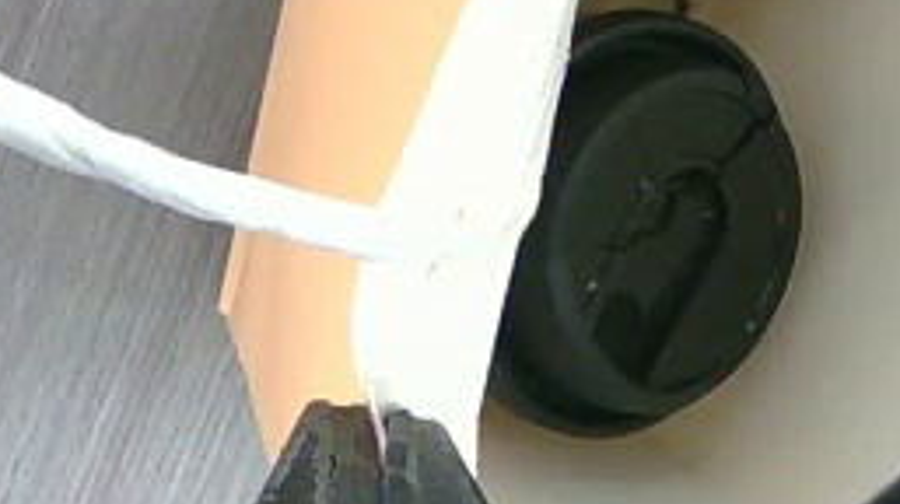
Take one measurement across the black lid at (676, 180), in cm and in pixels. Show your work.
Physical size ≈ 8.3 cm
Endpoints: (608, 432), (716, 33)
Apparent size = sqrt((716 - 608)^2 + (432 - 33)^2) = 413 px
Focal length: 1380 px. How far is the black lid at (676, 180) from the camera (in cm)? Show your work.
Depth = focal length * physical size / apparent size = 1380 * 8.3 / 413 = 27.7 cm
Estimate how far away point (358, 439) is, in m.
0.13
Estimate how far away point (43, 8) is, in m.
0.36
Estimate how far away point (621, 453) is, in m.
0.30
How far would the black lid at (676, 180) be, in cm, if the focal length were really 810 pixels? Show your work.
Depth = focal length * physical size / apparent size = 810 * 8.3 / 413 = 16.3 cm
